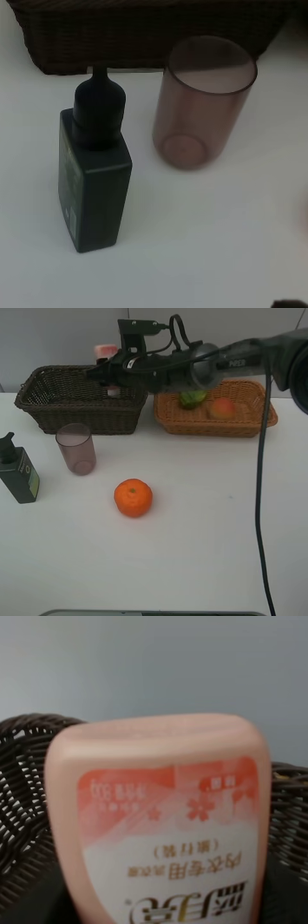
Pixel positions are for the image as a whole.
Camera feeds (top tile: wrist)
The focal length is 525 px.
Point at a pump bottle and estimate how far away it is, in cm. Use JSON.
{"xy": [96, 176], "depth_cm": 33.5}
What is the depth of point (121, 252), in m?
0.414
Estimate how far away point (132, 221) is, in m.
0.432
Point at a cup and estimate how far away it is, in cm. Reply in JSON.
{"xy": [201, 102], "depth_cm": 39.0}
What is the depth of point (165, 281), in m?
0.401
